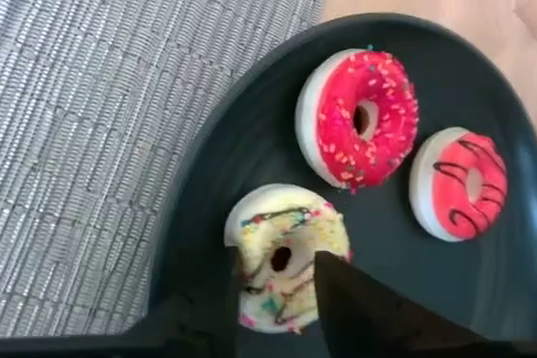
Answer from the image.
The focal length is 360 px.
<question>Is the dark plate at pixel (512, 277) higher or lower than the gripper's aim point in the wrist camera, and by what distance?</question>
<answer>down: 5.0 centimeters</answer>
<question>Left or right of the gripper: the dark plate at pixel (512, 277)?</question>
<answer>right</answer>
<question>How far in front of the tool tip does the dark plate at pixel (512, 277) sit along the gripper's pointing direction, ignoring sideways offset?</question>
<answer>7.4 centimeters</answer>
